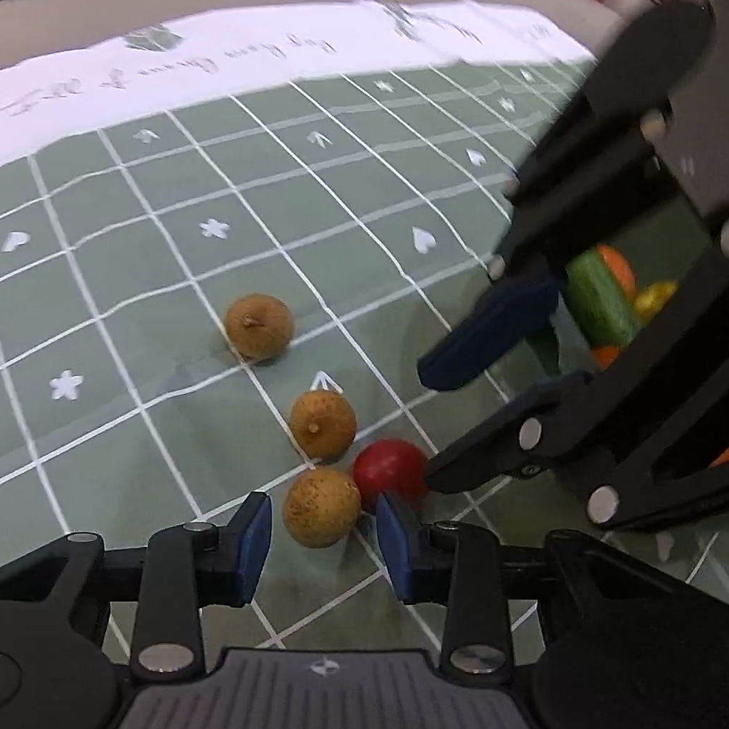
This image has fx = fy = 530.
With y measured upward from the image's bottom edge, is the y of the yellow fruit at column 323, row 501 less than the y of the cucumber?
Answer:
yes
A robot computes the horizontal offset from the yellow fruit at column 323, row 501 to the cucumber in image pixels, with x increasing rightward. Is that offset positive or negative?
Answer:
positive
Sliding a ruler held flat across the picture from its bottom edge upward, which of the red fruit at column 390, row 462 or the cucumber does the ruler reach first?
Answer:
the red fruit
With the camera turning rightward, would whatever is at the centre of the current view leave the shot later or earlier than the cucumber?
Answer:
earlier
